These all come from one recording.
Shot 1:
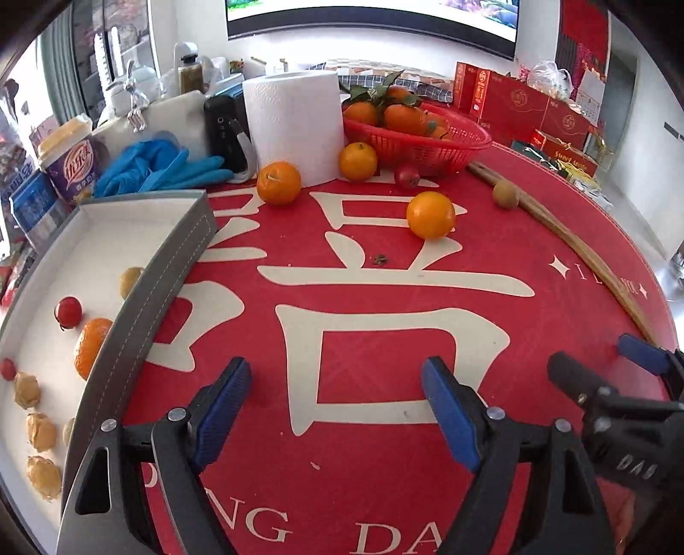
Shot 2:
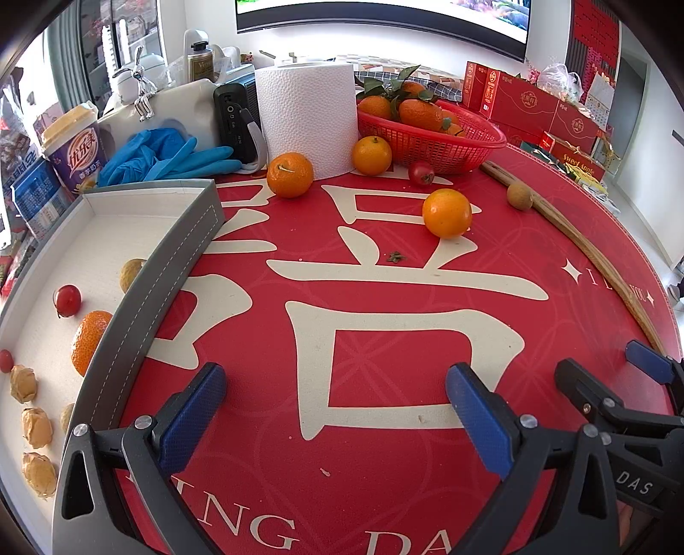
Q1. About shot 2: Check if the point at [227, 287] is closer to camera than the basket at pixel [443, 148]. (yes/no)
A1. Yes.

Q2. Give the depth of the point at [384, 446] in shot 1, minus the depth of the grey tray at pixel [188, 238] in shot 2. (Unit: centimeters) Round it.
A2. -4 centimeters.

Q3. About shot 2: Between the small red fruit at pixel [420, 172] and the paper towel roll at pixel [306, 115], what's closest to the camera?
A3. The paper towel roll.

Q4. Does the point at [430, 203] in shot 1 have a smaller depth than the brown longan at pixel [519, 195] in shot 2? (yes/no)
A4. Yes.

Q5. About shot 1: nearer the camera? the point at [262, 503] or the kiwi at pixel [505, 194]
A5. The point at [262, 503].

